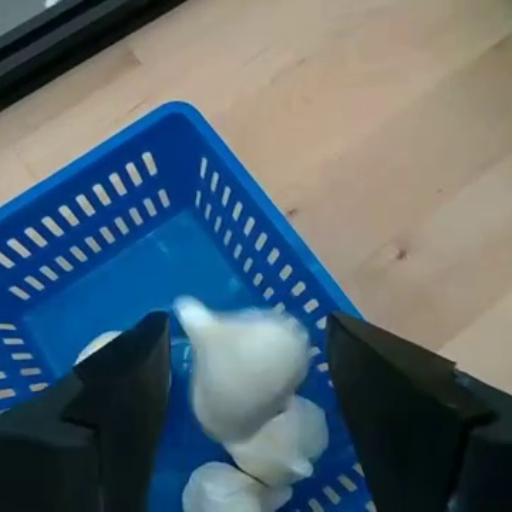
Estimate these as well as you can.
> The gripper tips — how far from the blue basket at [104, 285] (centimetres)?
About 10.5 centimetres from the blue basket at [104, 285].
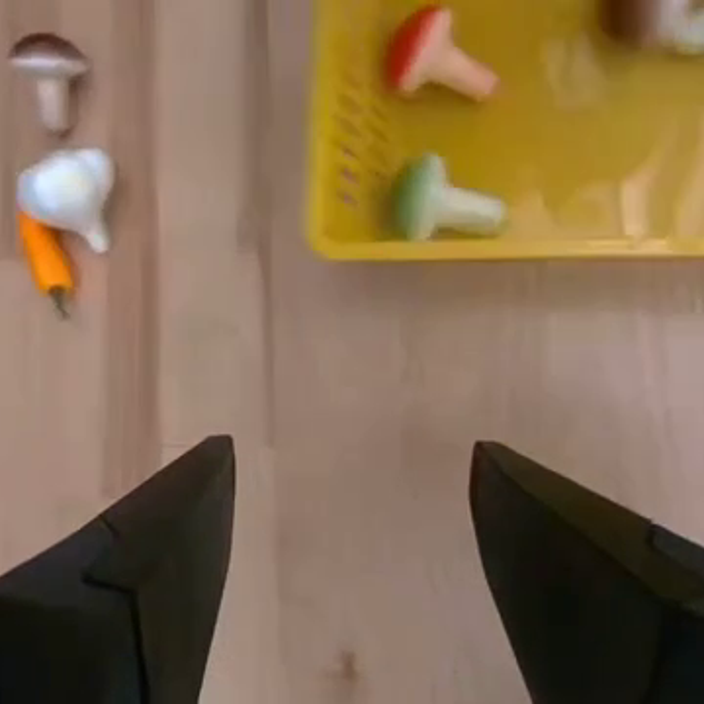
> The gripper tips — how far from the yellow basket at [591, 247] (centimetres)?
About 8.4 centimetres from the yellow basket at [591, 247].
